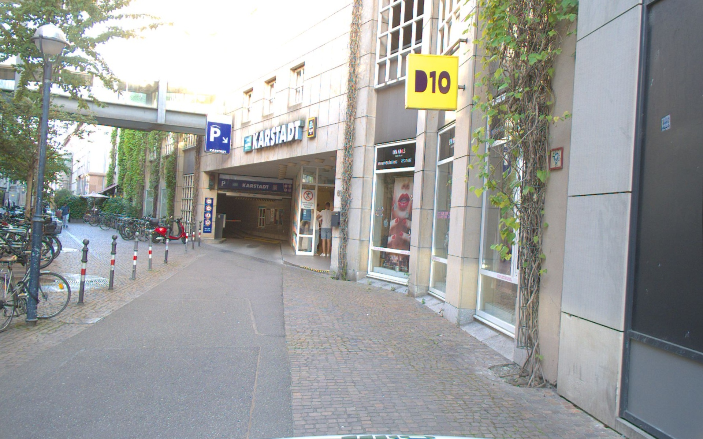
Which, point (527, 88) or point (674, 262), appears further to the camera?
point (527, 88)

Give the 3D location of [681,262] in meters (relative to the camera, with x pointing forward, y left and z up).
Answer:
(3.97, -2.18, -0.30)

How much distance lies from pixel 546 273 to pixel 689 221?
86.1 inches

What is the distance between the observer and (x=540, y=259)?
239 inches

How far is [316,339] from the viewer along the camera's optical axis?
7.44 meters

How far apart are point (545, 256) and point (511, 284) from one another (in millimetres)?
2159

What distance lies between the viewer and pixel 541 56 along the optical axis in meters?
5.77

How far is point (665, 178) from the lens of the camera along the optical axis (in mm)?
4157

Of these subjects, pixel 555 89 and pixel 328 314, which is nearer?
pixel 555 89

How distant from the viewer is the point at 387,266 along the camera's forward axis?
16592mm

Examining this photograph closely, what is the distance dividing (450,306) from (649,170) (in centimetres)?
552

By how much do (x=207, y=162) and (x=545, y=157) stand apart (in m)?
23.5

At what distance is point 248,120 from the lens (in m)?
23.5

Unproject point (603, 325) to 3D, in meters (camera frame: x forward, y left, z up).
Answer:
(4.79, -2.00, -0.85)

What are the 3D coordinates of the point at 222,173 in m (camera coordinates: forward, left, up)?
(28.46, 6.49, 1.95)

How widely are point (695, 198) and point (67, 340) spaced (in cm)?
702

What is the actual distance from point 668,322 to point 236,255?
61.8ft

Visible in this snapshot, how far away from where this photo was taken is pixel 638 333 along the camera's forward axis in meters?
4.38

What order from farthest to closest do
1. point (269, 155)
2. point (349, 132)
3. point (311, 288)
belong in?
point (269, 155) → point (349, 132) → point (311, 288)

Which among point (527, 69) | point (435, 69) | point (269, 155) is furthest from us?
point (269, 155)

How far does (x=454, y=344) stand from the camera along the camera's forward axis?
7.54 metres

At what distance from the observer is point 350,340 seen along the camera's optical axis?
24.8 ft
